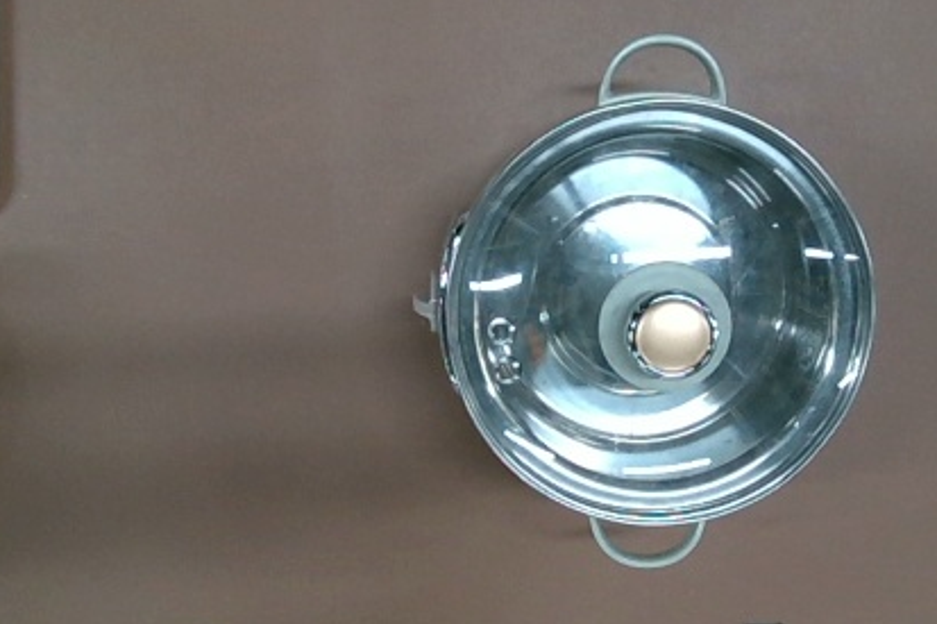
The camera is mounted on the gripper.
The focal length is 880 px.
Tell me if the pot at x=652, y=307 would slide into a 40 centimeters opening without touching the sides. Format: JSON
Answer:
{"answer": true}
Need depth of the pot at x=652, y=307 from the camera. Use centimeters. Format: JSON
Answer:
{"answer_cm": 44.7}
